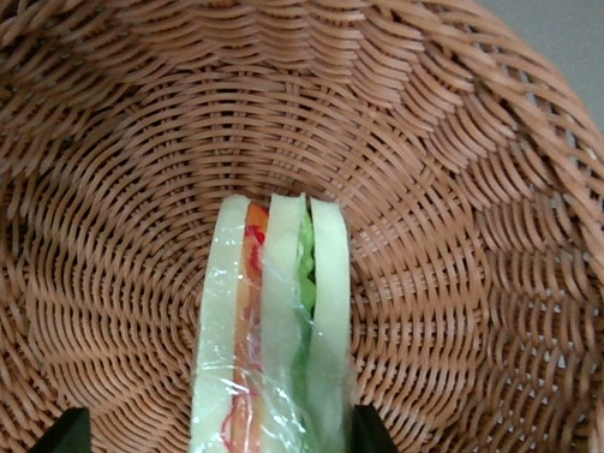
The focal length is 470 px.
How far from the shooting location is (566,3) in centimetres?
18.5

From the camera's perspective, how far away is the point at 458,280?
19.9cm

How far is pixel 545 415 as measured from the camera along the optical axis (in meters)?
0.18

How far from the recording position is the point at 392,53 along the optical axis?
0.512 feet

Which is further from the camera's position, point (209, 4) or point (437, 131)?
point (437, 131)

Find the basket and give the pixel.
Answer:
(42, 174)

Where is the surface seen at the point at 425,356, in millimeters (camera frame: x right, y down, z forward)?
(54, 57, 206)

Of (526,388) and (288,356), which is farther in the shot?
(526,388)

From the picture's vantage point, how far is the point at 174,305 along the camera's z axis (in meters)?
0.21

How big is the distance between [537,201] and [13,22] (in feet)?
0.60

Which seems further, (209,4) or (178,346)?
(178,346)

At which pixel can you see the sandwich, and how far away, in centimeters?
(271, 356), 14.5 centimeters

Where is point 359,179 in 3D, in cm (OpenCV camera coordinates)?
(2.3, -1.9, 18.8)

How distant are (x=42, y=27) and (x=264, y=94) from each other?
0.08 metres

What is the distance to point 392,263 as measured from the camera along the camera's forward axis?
0.20 m

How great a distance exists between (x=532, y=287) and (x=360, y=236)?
68mm

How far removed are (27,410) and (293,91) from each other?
0.642 feet

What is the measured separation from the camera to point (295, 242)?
6.41 inches

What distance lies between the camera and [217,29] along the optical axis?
0.17 metres
